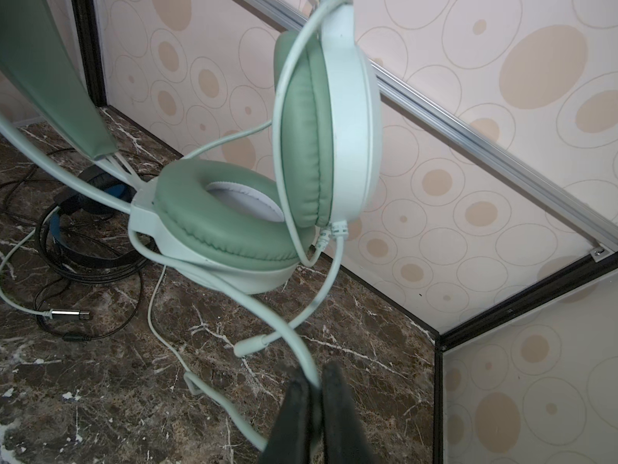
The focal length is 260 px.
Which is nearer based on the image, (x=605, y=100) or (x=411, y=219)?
(x=605, y=100)

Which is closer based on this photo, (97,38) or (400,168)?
(400,168)

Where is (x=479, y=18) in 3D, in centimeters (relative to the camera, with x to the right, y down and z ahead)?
(25.8, -30.1, 38.1)

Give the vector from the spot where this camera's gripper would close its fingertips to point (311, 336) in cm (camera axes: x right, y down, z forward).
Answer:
(0.5, 16.4, 47.2)

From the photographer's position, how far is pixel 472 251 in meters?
0.588

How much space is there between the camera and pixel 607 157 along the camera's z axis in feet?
1.333

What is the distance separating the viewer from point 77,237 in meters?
0.506

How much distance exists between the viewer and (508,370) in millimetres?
546

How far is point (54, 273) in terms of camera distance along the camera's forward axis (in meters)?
0.456

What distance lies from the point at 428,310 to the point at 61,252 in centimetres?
83.5

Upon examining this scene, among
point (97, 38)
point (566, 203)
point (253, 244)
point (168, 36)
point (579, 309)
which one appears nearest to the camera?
point (253, 244)

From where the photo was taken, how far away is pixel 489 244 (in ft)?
1.843

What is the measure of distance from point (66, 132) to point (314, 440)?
0.549 feet

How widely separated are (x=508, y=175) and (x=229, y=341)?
58.1cm

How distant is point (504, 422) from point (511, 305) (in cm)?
22.7

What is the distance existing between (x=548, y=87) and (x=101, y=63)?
1005mm

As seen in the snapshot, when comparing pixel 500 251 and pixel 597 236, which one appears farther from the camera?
pixel 500 251

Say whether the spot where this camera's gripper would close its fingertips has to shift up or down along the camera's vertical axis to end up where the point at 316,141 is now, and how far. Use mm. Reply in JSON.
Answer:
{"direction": "up", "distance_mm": 88}

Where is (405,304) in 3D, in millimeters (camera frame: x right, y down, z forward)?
(282, 196, 750)

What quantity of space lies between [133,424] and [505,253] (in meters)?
0.737

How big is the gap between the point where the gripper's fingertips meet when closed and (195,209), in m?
0.095

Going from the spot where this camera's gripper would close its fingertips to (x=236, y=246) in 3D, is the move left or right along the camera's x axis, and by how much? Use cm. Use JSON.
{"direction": "left", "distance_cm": 4.0}

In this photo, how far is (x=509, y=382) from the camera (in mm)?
531

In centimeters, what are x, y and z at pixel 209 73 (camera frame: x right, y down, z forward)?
(-23.1, -34.7, 61.2)

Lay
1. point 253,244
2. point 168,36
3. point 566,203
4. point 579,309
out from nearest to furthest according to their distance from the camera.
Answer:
point 253,244, point 566,203, point 579,309, point 168,36

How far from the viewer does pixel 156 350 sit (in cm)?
44.6

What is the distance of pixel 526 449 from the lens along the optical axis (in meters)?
0.443
